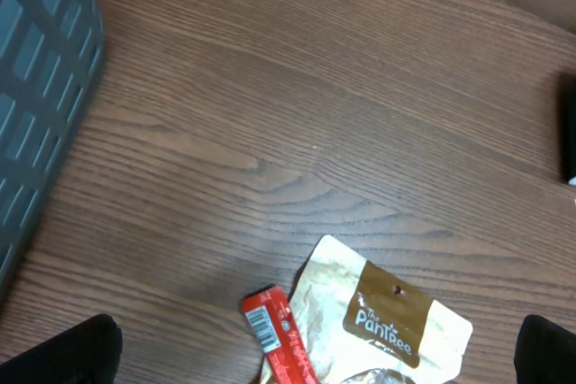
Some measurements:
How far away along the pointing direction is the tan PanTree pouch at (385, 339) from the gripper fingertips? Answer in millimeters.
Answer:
Approximately 141 millimeters
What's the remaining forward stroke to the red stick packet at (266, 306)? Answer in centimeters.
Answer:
Approximately 14.9 centimeters
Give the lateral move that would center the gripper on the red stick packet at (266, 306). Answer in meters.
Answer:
Left 0.035 meters
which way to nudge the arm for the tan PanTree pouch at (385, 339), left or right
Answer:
Right
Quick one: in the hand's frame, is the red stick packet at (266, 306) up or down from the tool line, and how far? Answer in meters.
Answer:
Down 0.121 meters
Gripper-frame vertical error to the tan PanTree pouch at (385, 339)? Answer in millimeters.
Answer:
Down 147 millimeters
